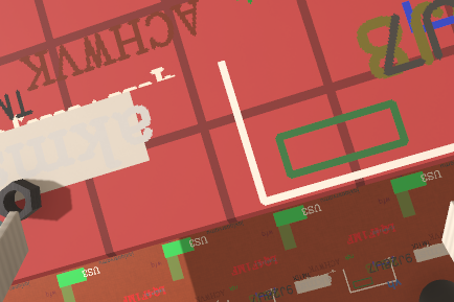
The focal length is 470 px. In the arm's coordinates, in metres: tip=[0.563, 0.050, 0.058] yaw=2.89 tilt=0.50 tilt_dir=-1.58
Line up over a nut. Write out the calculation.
Nut: pixel (29, 196)
Going straight down, the gripper lands at: (253, 190)
Error right in the image ≈ -0.080 m
Error up in the image ≈ -0.001 m
Image right, in the arm's axes = (cos(yaw), sin(yaw)) = (cos(2.89), sin(2.89)) = (-0.969, 0.249)
Image up, in the arm's axes = (-sin(yaw), cos(yaw)) = (-0.249, -0.969)
Move = error right * image right + error up * image up = -0.080 * (-0.969, 0.249) + (-0.001) * (-0.249, -0.969) = (0.078, -0.019) m
Goal = tip + move = (0.563, 0.050) + (0.078, -0.019) = (0.641, 0.031) m
Length of the move = sqrt(0.078^2 + (-0.019)^2) = 0.080 m
Lined up before the move (within 0.02 m)? 0.080 >= 0.02, so no
